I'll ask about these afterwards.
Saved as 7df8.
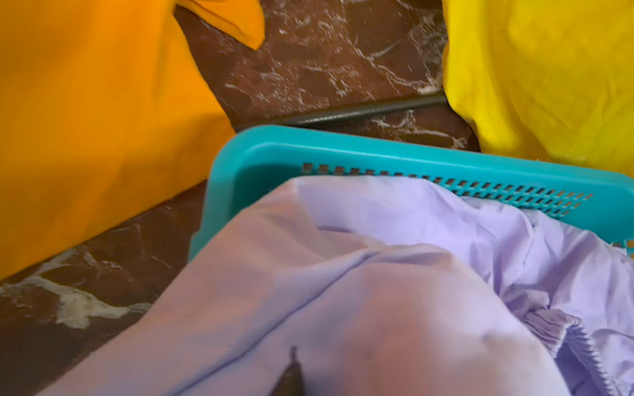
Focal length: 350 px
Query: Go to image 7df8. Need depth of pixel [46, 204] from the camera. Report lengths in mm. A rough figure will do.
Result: 263 millimeters
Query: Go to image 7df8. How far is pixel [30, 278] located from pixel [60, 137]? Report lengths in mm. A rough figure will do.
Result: 91 millimeters
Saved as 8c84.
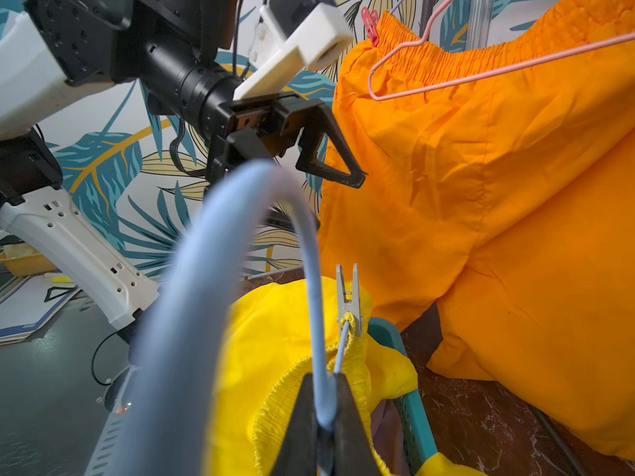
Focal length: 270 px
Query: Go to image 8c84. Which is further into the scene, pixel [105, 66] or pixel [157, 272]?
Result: pixel [157, 272]
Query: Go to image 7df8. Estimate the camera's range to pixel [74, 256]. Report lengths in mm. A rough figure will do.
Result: 278 millimeters
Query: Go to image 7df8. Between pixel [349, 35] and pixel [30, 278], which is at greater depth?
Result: pixel [349, 35]
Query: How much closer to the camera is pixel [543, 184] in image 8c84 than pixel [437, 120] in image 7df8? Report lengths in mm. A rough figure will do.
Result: 88 millimeters
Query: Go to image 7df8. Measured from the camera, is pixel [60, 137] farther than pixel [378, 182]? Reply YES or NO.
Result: YES
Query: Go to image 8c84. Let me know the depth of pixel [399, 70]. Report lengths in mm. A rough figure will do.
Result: 353 millimeters
